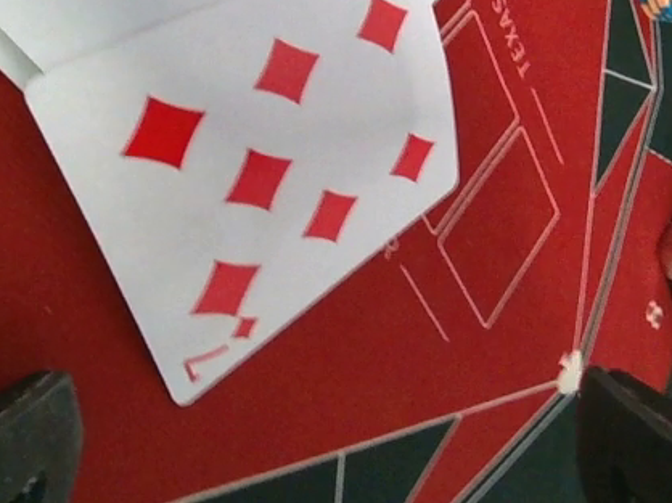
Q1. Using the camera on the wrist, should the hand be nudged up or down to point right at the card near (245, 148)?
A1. Head up to aim at the card near (245, 148).

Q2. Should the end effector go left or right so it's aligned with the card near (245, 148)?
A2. Easy: left.

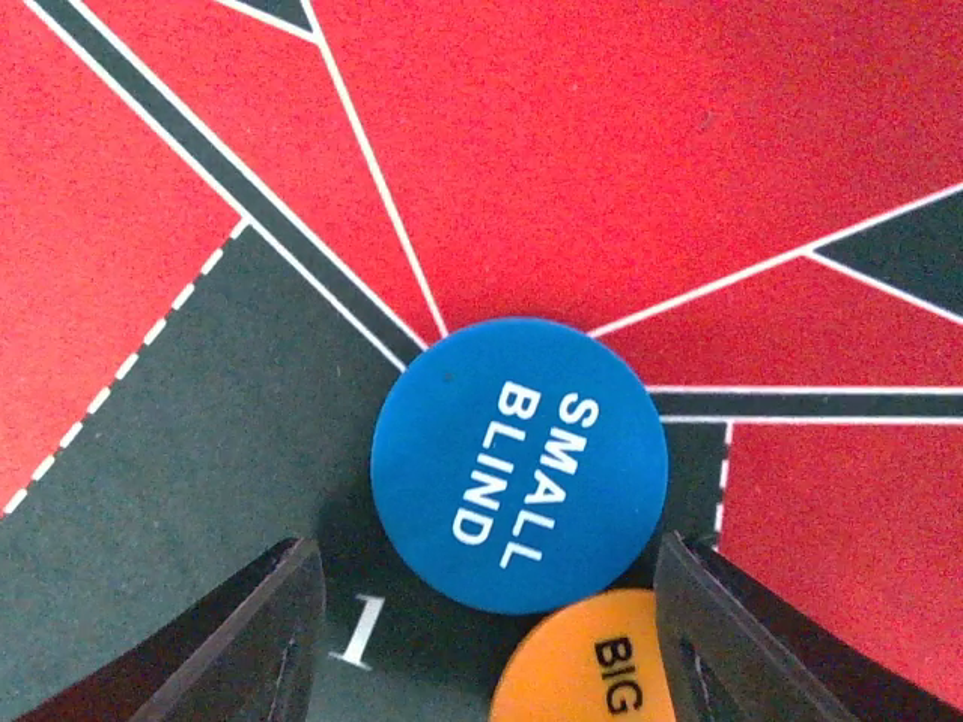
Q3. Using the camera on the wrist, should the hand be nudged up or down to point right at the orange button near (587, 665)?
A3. Head down to aim at the orange button near (587, 665).

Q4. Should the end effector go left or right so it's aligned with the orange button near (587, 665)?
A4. Easy: right.

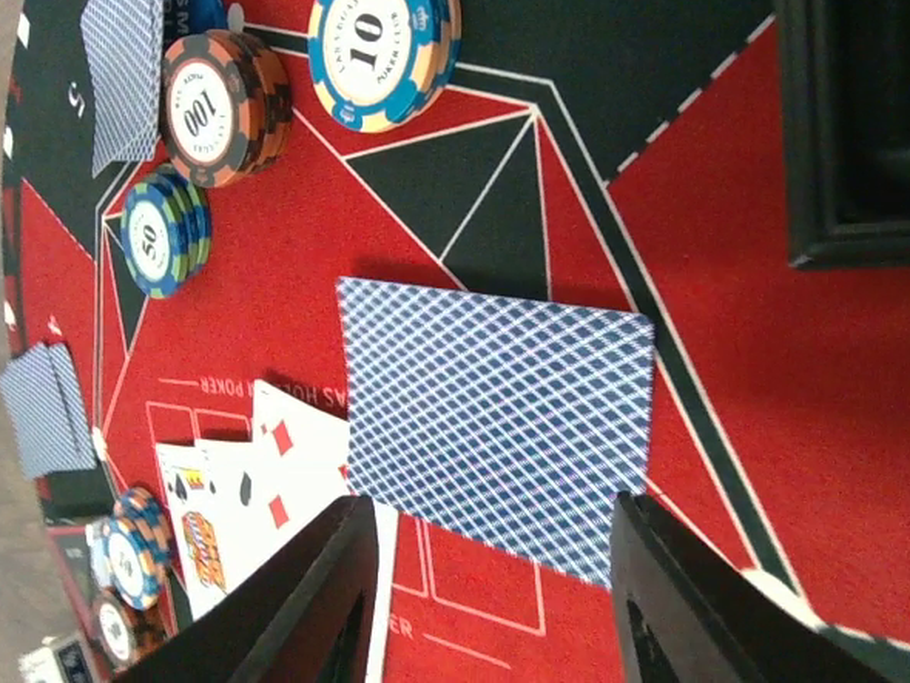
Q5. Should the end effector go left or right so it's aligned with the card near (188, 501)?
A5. Easy: left.

